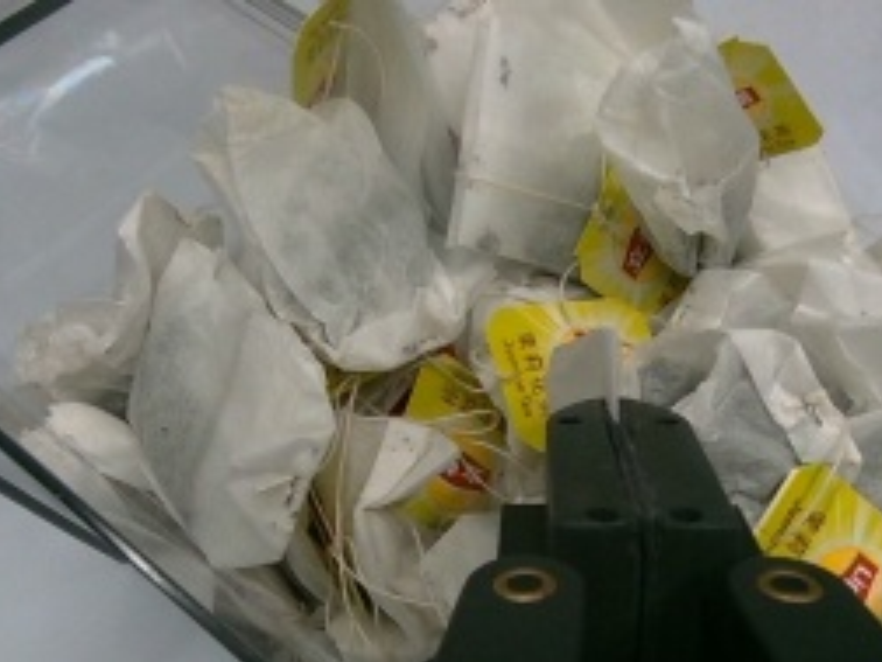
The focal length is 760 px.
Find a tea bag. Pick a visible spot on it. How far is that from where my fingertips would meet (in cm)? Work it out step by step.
Where the fingertips would meet: pixel (600, 471), depth: about 11.4 cm
Tea bag: pixel (229, 404), depth: about 12.2 cm
Forward = object depth - fingertip depth = 12.2 - 11.4 = 0.8 cm
Right of the fingertips: about -5.9 cm
Down from the fingertips: about -1.0 cm
Straight-line distance = sqrt(forward^2 + right^2 + down^2) = sqrt(0.8^2 + (-5.9)^2 + (-1.0)^2) = 6.0 cm
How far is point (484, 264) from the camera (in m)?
0.14
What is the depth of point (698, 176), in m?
0.13
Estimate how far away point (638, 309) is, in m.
0.15
